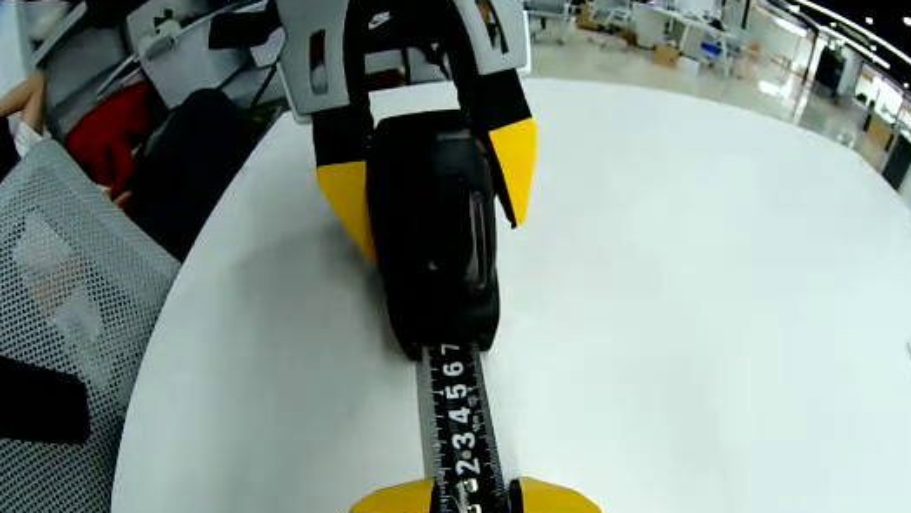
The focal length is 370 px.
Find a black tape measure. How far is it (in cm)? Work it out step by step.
Position in the image: (451, 378)
Edge pixels: (431, 441), (493, 430)
Size in the image = √((493 - 431)² + (441 - 430)²) = 63 px
True size ≈ 2.3 cm
Distance = focal length · true size / size in the image = 370 · 2.3 / 63 = 13.5 cm
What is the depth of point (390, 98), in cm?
40.4
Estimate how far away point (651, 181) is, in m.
0.251
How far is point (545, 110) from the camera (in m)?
0.343
